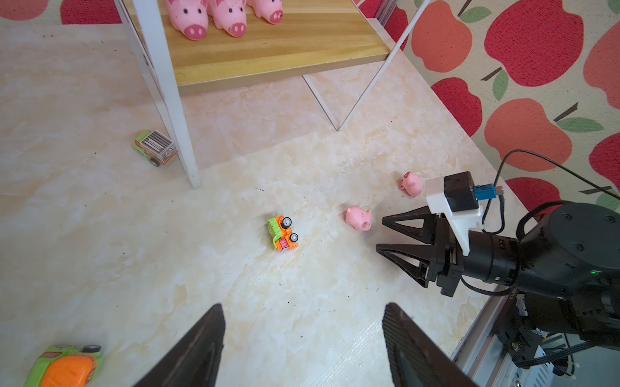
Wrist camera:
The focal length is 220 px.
Prompt: Suppose the picture is drawn on a screen starting at its top row. Which shows up first, the mixer truck near (x=64, y=367) or the green truck near (x=156, y=147)?
Response: The green truck

Prompt: Which side of the mixer truck near (x=64, y=367), left or right in the image, would need padding to protect it from a sideways knock against the shelf pigs near (x=187, y=20)?
Response: Right

Prompt: Reading the picture like a line of English text, which of the shelf pigs near (x=187, y=20) or the mixer truck near (x=64, y=367) would you reach first?
Response: The mixer truck

Prompt: Moving the green truck near (x=156, y=147) and the mixer truck near (x=64, y=367) only sideways so that one eclipses the other as seen from the camera, which does the eclipsing, the green truck near (x=156, y=147) or the mixer truck near (x=64, y=367)?
Response: The mixer truck

